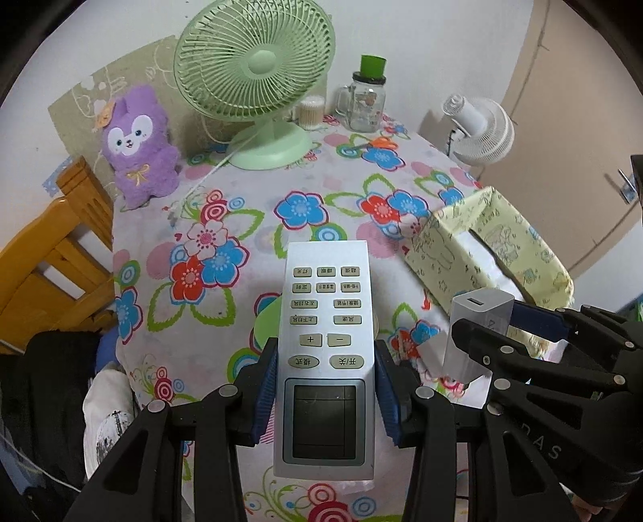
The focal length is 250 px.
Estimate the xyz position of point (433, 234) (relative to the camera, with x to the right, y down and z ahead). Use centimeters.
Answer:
(12.0, -5.1, 24.9)

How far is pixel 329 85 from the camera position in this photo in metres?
0.47

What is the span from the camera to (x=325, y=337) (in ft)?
0.35

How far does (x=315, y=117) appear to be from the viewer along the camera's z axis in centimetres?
46.1

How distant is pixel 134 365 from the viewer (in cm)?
23.5

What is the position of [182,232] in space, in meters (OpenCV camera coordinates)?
(-0.221, -0.075, 0.336)

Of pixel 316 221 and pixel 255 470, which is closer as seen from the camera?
pixel 255 470

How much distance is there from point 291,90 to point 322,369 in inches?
13.79

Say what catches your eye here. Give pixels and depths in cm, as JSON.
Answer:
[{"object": "grey charger", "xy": [477, 312], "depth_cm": 12.4}, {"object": "floral tablecloth", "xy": [241, 225], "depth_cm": 34.4}]

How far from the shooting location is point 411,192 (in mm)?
397

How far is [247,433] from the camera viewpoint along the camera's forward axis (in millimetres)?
61

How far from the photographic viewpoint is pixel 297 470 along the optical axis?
0.08m

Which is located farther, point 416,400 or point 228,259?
point 228,259

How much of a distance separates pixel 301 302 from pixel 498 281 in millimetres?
342

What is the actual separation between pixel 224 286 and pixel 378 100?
1.579ft

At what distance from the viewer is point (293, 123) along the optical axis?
500mm

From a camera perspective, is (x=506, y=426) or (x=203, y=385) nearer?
(x=506, y=426)

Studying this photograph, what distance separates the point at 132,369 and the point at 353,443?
0.992 feet
